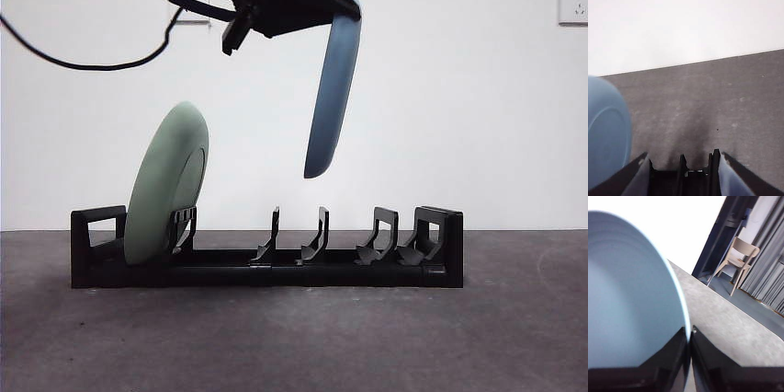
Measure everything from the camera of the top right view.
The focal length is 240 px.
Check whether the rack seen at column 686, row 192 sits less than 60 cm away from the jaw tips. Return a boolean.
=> True
